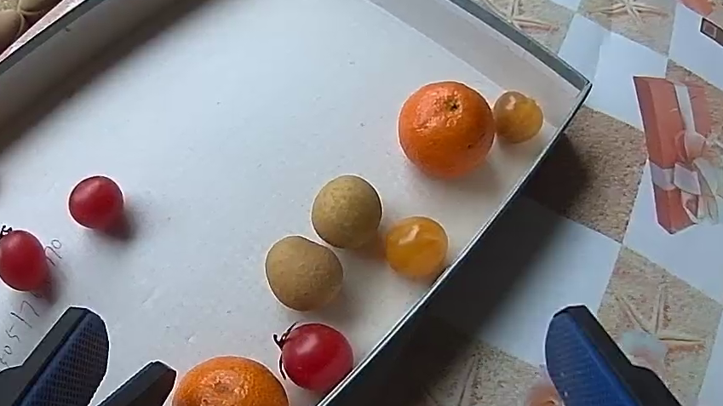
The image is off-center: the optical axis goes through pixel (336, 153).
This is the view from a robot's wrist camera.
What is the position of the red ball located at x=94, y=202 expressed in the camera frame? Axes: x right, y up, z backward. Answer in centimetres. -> (-9.2, -1.5, -19.4)
